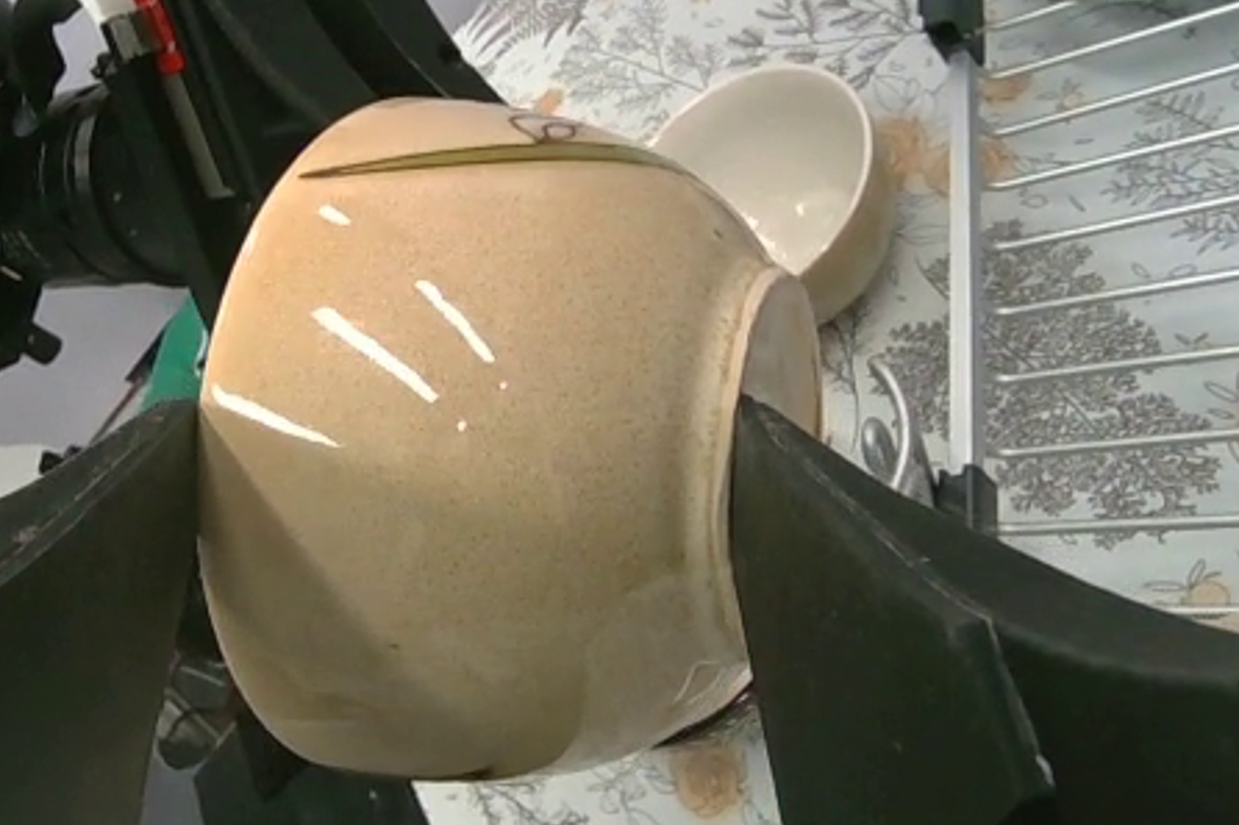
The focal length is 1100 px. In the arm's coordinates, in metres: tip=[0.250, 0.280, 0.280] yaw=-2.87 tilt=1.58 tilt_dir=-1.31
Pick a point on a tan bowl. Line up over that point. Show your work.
Tan bowl: at (495, 329)
Where the gripper would land: (1106, 820)
Offset right in the image ~ 0.017 m (measured in the arm's xy plane; from this camera angle, the point appears left of the landing spot)
Offset up in the image ~ 0.001 m
Image right, in the arm's axes = (cos(yaw), sin(yaw)) = (cos(-2.87), sin(-2.87)) = (-0.963, -0.268)
Image up, in the arm's axes = (-sin(yaw), cos(yaw)) = (0.268, -0.963)
Move = offset right * image right + offset up * image up = 0.017 * (-0.963, -0.268) + 0.001 * (0.268, -0.963) = (-0.016, -0.006) m
New position = tip + move = (0.250, 0.280) + (-0.016, -0.006) = (0.234, 0.274) m
Distance to move = sqrt((-0.016)**2 + (-0.006)**2) = 0.017 m
Lined up already (within 0.02 m)? 0.017 < 0.02, so yes
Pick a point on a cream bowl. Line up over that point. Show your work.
Cream bowl: at (782, 137)
Where the gripper would land: (1106, 820)
Offset right in the image ~ -0.026 m
Offset up in the image ~ 0.266 m
Image right, in the arm's axes = (cos(yaw), sin(yaw)) = (cos(-2.87), sin(-2.87)) = (-0.963, -0.268)
Image up, in the arm's axes = (-sin(yaw), cos(yaw)) = (0.268, -0.963)
Move = offset right * image right + offset up * image up = -0.026 * (-0.963, -0.268) + 0.266 * (0.268, -0.963) = (0.096, -0.249) m
New position = tip + move = (0.250, 0.280) + (0.096, -0.249) = (0.346, 0.031) m
Distance to move = sqrt(0.096**2 + (-0.249)**2) = 0.267 m
Lined up already (within 0.02 m)? 0.267 >= 0.02, so no
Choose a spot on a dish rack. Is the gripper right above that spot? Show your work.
Dish rack: at (1157, 162)
Where the gripper would land: (1106, 820)
Offset right in the image ~ 0.089 m
Offset up in the image ~ 0.195 m
Image right, in the arm's axes = (cos(yaw), sin(yaw)) = (cos(-2.87), sin(-2.87)) = (-0.963, -0.268)
Image up, in the arm's axes = (-sin(yaw), cos(yaw)) = (0.268, -0.963)
Move = offset right * image right + offset up * image up = 0.089 * (-0.963, -0.268) + 0.195 * (0.268, -0.963) = (-0.033, -0.212) m
New position = tip + move = (0.250, 0.280) + (-0.033, -0.212) = (0.217, 0.068) m
Distance to move = sqrt((-0.033)**2 + (-0.212)**2) = 0.215 m
Lined up (within 0.02 m)? 0.215 >= 0.02, so no
